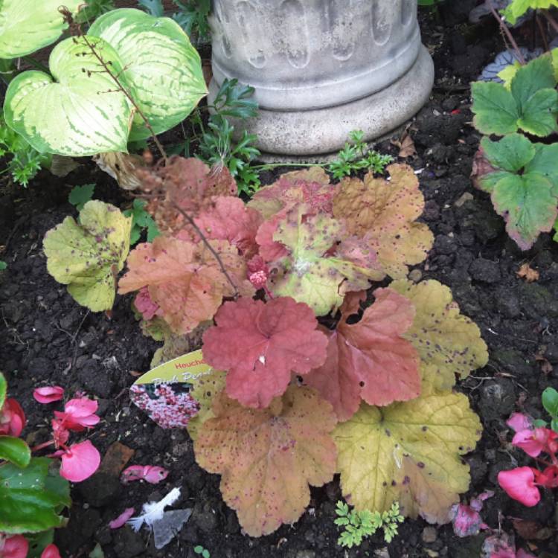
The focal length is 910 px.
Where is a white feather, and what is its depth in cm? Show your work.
Position in the image: (154, 510)
Edges: (132, 527), (179, 491)
Size in the image = √((179 - 132)² + (527 - 491)²) = 59 px
Actual size ≈ 5.3 cm
Depth = focal length × actual size / size in the image = 910 × 5.3 / 59 = 81.7 cm
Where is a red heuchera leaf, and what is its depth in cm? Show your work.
Position in the image: (268, 455)
Edges: (228, 504), (319, 397)
Size in the image = √((319 - 228)² + (504 - 397)²) = 140 px
Actual size ≈ 11.7 cm
Depth = focal length × actual size / size in the image = 910 × 11.7 / 140 = 76.0 cm
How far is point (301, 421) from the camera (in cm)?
76.6
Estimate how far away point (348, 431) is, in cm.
78.9
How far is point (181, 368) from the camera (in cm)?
80.2
